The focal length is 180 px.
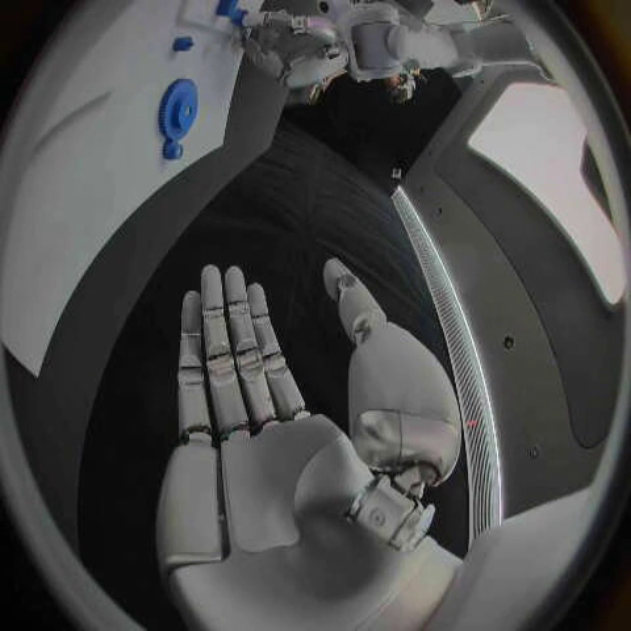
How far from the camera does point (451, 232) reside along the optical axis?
1.56 metres

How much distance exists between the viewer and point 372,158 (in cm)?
253.3

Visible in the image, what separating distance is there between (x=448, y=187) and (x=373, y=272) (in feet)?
5.71

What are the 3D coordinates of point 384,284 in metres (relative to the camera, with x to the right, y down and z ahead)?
(0.534, -0.174, 1.216)

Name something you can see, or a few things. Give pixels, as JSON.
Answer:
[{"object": "blue gear", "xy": [178, 107]}]

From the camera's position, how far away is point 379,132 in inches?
86.90

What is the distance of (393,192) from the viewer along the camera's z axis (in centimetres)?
290.3

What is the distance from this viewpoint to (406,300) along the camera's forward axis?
1315mm

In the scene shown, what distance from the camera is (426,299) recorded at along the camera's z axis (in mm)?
1585

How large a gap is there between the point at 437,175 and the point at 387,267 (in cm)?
180.9

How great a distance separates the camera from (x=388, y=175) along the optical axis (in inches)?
105.88

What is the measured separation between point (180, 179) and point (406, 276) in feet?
5.76

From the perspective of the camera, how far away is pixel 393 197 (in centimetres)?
293.8

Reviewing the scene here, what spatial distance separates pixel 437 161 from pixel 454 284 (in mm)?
1717

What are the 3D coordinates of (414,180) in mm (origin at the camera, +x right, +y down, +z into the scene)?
(1780, -1843, 2400)
